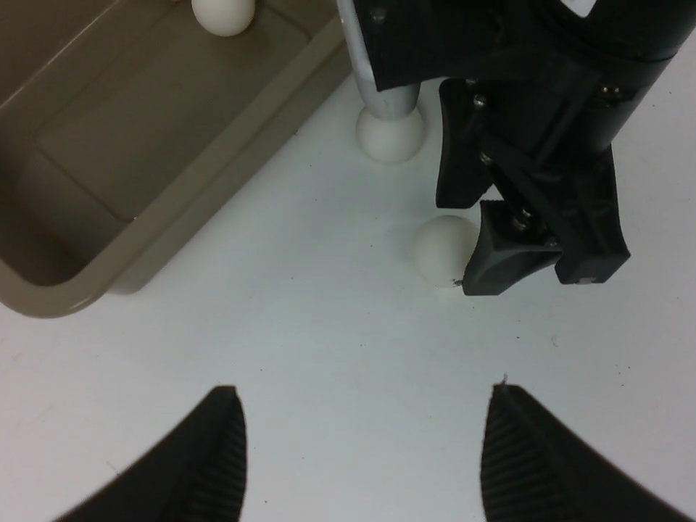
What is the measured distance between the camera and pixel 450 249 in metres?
0.377

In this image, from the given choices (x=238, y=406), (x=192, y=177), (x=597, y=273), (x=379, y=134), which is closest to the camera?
(x=238, y=406)

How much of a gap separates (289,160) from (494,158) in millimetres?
189

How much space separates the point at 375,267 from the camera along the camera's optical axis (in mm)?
390

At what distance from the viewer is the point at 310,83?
13.33 inches

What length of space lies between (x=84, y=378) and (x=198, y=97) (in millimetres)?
194

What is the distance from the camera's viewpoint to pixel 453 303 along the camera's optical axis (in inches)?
14.91

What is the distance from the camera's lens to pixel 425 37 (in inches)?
8.42

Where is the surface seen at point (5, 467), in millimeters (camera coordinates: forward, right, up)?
(364, -190, -115)

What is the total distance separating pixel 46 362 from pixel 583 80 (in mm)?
328

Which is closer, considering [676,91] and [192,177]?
[192,177]

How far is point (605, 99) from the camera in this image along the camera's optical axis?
0.721ft

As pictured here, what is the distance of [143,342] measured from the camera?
384mm

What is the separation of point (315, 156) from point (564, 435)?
1.117 ft

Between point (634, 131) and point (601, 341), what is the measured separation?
5.45 inches

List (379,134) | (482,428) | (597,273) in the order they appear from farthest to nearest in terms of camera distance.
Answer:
(379,134)
(482,428)
(597,273)

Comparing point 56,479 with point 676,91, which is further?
point 676,91

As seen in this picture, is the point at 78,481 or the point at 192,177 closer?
the point at 192,177

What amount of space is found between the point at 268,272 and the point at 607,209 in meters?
0.208

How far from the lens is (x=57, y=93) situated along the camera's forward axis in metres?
0.447

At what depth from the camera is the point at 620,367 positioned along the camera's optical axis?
360 mm

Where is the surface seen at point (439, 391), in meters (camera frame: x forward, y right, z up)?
(0.362, 0.051, -0.072)

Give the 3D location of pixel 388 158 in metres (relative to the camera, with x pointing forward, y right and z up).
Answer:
(0.402, 0.025, 0.063)
